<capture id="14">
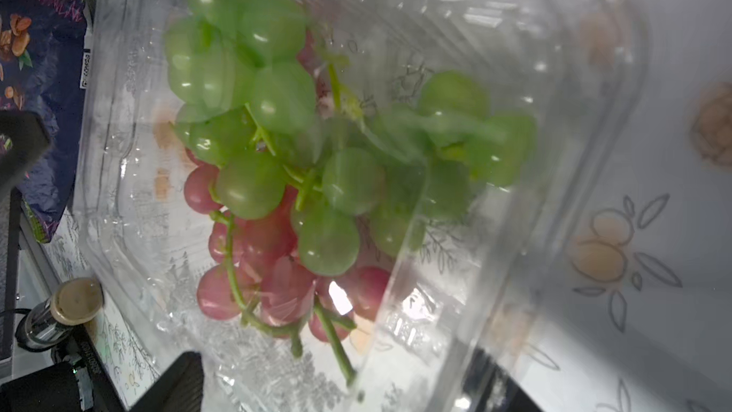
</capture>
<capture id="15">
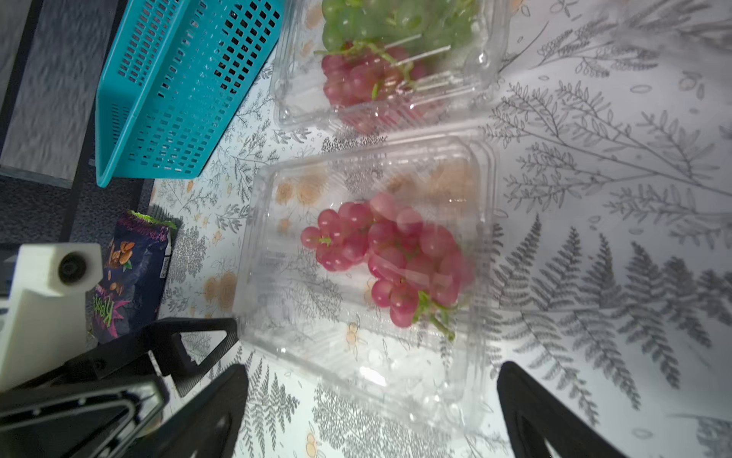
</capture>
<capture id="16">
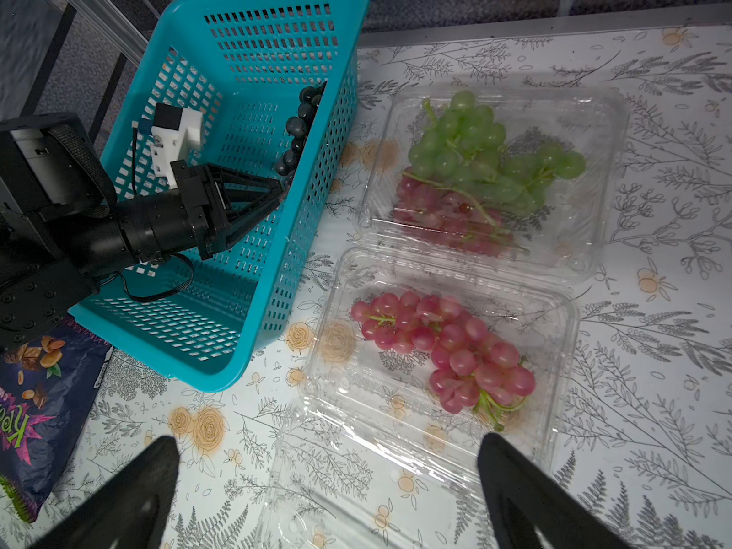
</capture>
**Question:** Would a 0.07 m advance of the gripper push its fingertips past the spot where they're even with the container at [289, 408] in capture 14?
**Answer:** yep

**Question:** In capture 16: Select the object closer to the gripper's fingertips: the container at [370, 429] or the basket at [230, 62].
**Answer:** container

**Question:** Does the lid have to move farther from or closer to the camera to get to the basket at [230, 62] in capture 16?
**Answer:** farther

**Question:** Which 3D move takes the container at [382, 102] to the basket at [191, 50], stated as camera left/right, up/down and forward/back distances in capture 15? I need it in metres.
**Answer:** left: 0.212, up: 0.109, forward: 0.113

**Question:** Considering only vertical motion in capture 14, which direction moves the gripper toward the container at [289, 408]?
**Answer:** down

